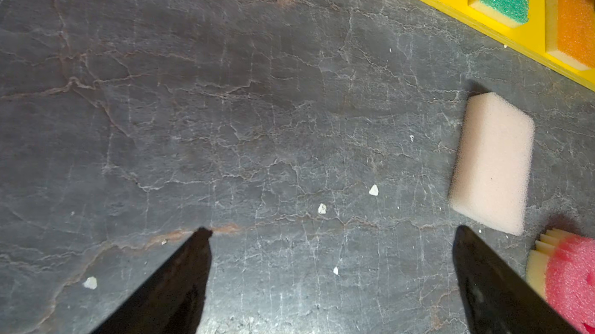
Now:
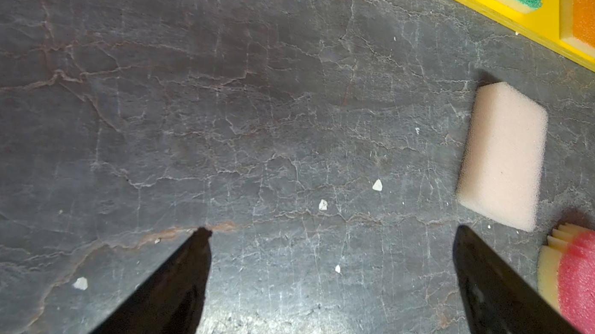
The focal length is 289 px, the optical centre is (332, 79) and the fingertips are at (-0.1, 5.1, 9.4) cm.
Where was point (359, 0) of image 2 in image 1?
[357, 13]
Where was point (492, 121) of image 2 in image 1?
[482, 129]
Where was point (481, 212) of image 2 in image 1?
[472, 217]
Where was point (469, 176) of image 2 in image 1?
[460, 182]
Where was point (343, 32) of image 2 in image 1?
[342, 44]
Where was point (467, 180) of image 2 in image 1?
[459, 186]
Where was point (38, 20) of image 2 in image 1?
[55, 30]
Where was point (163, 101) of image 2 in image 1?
[171, 108]
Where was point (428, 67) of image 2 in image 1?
[422, 77]
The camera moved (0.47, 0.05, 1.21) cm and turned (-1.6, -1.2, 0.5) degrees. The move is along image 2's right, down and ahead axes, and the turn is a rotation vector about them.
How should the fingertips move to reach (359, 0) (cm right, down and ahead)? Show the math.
In image 1: (357, 13)
Lens distortion: small
With the camera's turn undone = (357, 13) rotated by (1.6, 1.2, -0.5) degrees = (363, 4)
Parallax in x = 363 − 359 = 4 px, too small to triangulate
Depth ≈ 25.7 cm
Right of the camera ≈ 2.4 cm
Down from the camera ≈ -6.6 cm
Offset = (right, down, depth) − fingertips = (2.4, -6.6, 25.7) − (-0.1, 5.1, 9.4) = (2.5, -11.7, 16.3) cm
Between the fingers? no
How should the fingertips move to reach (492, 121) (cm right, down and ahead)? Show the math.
In image 1: (482, 129)
Lens distortion: small
With the camera's turn undone = (482, 129) rotated by (1.6, 1.2, -0.5) degrees = (489, 120)
Parallax in x = 489 − 492 = -3 px, too small to triangulate
Depth ≈ 26.3 cm
Right of the camera ≈ 14.6 cm
Down from the camera ≈ 3.6 cm
Offset = (right, down, depth) − fingertips = (14.6, 3.6, 26.3) − (-0.1, 5.1, 9.4) = (14.7, -1.5, 16.9) cm
Between the fingers? no
